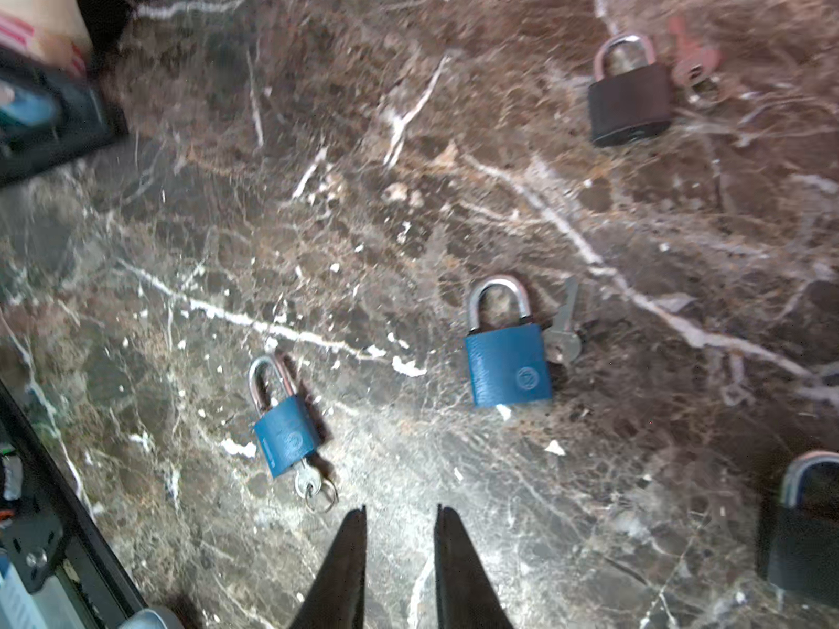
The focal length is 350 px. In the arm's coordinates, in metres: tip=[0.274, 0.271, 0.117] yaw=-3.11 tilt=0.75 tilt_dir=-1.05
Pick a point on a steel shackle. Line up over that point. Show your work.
Steel shackle: at (805, 462)
Going straight down, the gripper lands at: (470, 461)
Error right in the image ~ 0.130 m
Error up in the image ~ 0.009 m
Image right, in the arm's axes = (cos(yaw), sin(yaw)) = (cos(-3.11), sin(-3.11)) = (-1.000, -0.032)
Image up, in the arm's axes = (-sin(yaw), cos(yaw)) = (0.032, -1.000)
Move = error right * image right + error up * image up = 0.130 * (-1.000, -0.032) + 0.009 * (0.032, -1.000) = (-0.130, -0.013) m
Target = tip + move = (0.274, 0.271) + (-0.130, -0.013) = (0.144, 0.258) m
Distance to move = sqrt((-0.130)**2 + (-0.013)**2) = 0.131 m
Already lined up (within 0.02 m)? 0.131 >= 0.02, so no
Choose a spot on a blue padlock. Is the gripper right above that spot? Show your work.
Blue padlock: at (511, 378)
Going straight down, the gripper lands at: (470, 461)
Error right in the image ~ 0.025 m
Error up in the image ~ 0.039 m
Image right, in the arm's axes = (cos(yaw), sin(yaw)) = (cos(-3.11), sin(-3.11)) = (-1.000, -0.032)
Image up, in the arm's axes = (-sin(yaw), cos(yaw)) = (0.032, -1.000)
Move = error right * image right + error up * image up = 0.025 * (-1.000, -0.032) + 0.039 * (0.032, -1.000) = (-0.024, -0.040) m
Target = tip + move = (0.274, 0.271) + (-0.024, -0.040) = (0.250, 0.231) m
Distance to move = sqrt((-0.024)**2 + (-0.040)**2) = 0.047 m
Lined up (within 0.02 m)? 0.047 >= 0.02, so no
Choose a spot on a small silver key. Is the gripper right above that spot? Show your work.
Small silver key: at (560, 335)
Going straight down, the gripper lands at: (470, 461)
Error right in the image ~ 0.048 m
Error up in the image ~ 0.060 m
Image right, in the arm's axes = (cos(yaw), sin(yaw)) = (cos(-3.11), sin(-3.11)) = (-1.000, -0.032)
Image up, in the arm's axes = (-sin(yaw), cos(yaw)) = (0.032, -1.000)
Move = error right * image right + error up * image up = 0.048 * (-1.000, -0.032) + 0.060 * (0.032, -1.000) = (-0.046, -0.062) m
Target = tip + move = (0.274, 0.271) + (-0.046, -0.062) = (0.228, 0.209) m
Distance to move = sqrt((-0.046)**2 + (-0.062)**2) = 0.077 m
Lined up (within 0.02 m)? 0.077 >= 0.02, so no
